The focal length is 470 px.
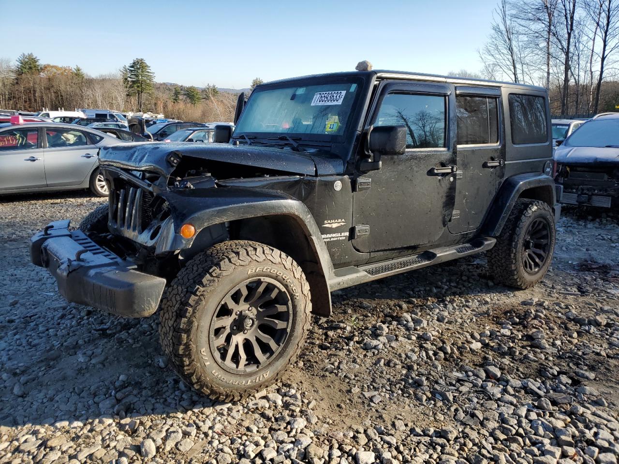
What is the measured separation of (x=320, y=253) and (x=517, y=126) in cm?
272

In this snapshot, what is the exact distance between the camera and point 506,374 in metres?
3.12

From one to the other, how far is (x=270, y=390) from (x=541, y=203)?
3337 mm

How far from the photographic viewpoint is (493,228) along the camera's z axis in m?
4.33

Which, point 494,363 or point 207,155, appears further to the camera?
point 494,363

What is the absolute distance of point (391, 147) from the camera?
3070mm

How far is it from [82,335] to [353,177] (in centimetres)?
232

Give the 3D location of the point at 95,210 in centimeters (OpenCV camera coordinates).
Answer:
(-181, -18, 400)

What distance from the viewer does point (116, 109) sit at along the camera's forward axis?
2156 inches

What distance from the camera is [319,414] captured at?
2.67m

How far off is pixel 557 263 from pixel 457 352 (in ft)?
9.60

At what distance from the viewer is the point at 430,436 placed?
8.16 ft

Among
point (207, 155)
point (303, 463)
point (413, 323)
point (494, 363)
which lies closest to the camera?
point (303, 463)

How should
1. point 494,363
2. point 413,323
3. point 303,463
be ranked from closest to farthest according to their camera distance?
point 303,463 < point 494,363 < point 413,323

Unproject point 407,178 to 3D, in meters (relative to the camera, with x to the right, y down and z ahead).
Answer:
(0.74, -0.41, 3.58)

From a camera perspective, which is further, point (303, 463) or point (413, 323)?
point (413, 323)

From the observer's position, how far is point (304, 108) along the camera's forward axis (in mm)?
3637

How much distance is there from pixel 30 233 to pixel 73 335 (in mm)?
3569

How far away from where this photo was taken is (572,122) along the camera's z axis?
37.7ft

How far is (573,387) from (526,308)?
1352 millimetres

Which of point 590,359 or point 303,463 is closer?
point 303,463

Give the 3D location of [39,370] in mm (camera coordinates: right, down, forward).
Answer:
(-1737, 896, 3055)

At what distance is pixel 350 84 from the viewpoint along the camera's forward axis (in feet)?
11.3
